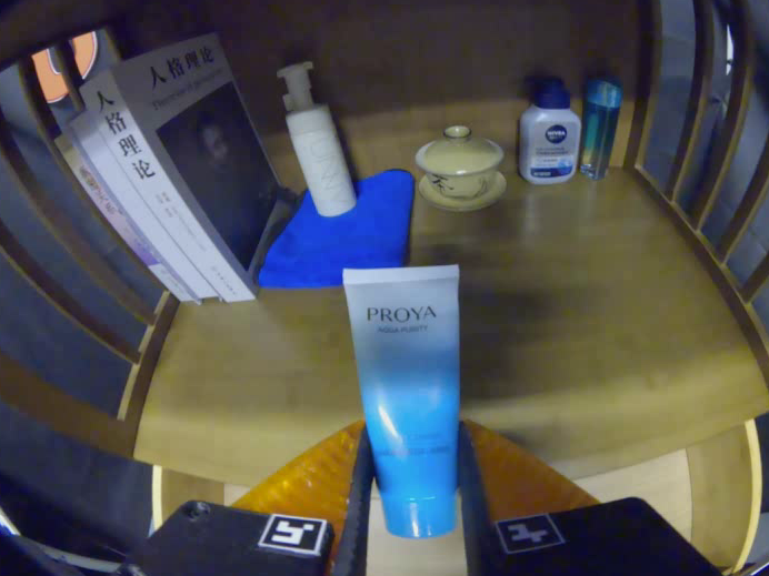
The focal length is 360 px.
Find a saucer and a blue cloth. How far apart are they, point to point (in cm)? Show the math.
Saucer: pixel (461, 205), depth: about 32.0 cm
Blue cloth: pixel (358, 239), depth: about 29.6 cm
Gap in the image plane: about 9.8 cm
Depth gap = 32.0 - 29.6 = 2.4 cm
Straight-line distance = sqrt(gap in the image plane^2 + depth gap^2) = sqrt(9.8^2 + 2.4^2) = 10.1 cm
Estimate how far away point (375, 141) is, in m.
0.333
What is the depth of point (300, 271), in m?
0.288
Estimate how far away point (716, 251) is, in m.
0.232
